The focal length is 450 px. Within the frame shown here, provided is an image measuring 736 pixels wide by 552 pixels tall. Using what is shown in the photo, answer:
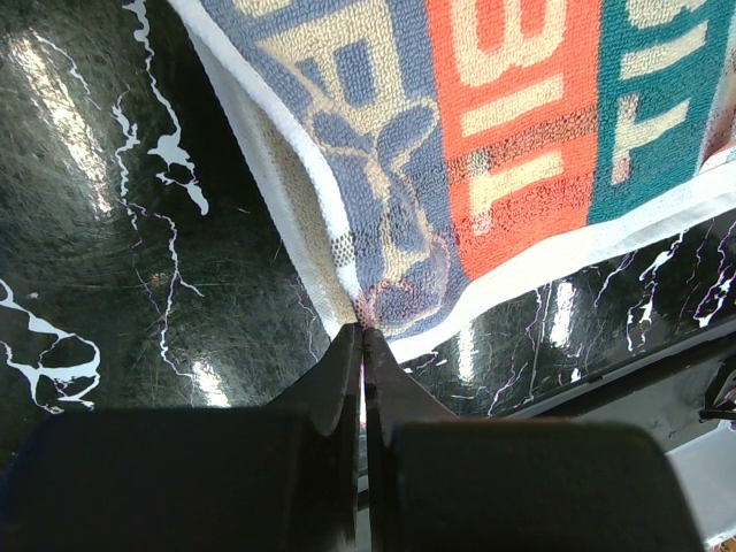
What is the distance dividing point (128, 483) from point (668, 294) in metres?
0.308

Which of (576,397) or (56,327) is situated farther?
(576,397)

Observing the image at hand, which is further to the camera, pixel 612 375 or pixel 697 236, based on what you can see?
pixel 612 375

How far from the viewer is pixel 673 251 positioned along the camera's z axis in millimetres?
245

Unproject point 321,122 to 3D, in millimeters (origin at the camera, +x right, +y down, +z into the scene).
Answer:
(-14, -45, 128)

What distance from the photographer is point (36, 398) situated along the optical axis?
0.158 metres

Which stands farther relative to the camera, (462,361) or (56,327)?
(462,361)

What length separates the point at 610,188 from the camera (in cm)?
18.3

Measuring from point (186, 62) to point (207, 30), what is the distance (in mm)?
14

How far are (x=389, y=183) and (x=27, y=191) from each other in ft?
0.340

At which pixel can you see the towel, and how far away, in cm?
(483, 138), 15.4 cm

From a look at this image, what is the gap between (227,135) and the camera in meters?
0.133

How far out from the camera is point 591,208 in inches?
7.36

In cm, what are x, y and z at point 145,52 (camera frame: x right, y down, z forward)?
(-5.8, -5.9, 11.5)

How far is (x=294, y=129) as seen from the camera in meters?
0.124

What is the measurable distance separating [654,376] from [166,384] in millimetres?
323

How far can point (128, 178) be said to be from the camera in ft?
0.425

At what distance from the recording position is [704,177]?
0.203m
